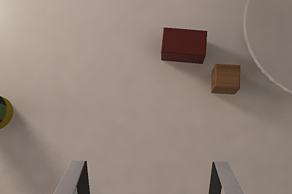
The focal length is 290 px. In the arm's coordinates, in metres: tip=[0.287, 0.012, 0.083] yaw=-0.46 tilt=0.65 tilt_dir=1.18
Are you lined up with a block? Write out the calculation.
Block: pixel (184, 45)
Spot straight below the gripper: (157, 172)
Error right in the image ≈ 0.032 m
Error up in the image ≈ 0.147 m
Image right, in the arm's axes = (cos(yaw), sin(yaw)) = (cos(-0.46), sin(-0.46)) = (0.896, -0.444)
Image up, in the arm's axes = (-sin(yaw), cos(yaw)) = (0.444, 0.896)
Move = error right · image right + error up · image up = 0.032 · (0.896, -0.444) + 0.147 · (0.444, 0.896) = (0.094, 0.118) m
Target = tip + move = (0.287, 0.012) + (0.094, 0.118) = (0.381, 0.130) m
Distance to move = √(0.094² + 0.118²) = 0.151 m
Lined up (within 0.02 m)? 0.151 ≥ 0.02, so no
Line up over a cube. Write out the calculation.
Cube: pixel (225, 79)
Spot straight below the gripper: (157, 172)
Error right in the image ≈ 0.079 m
Error up in the image ≈ 0.106 m
Image right, in the arm's axes = (cos(yaw), sin(yaw)) = (cos(-0.46), sin(-0.46)) = (0.896, -0.444)
Image up, in the arm's axes = (-sin(yaw), cos(yaw)) = (0.444, 0.896)
Move = error right · image right + error up · image up = 0.079 · (0.896, -0.444) + 0.106 · (0.444, 0.896) = (0.118, 0.060) m
Target = tip + move = (0.287, 0.012) + (0.118, 0.060) = (0.405, 0.072) m
Distance to move = √(0.118² + 0.060²) = 0.132 m
Lined up before moving (within 0.02 m)? 0.132 ≥ 0.02, so no
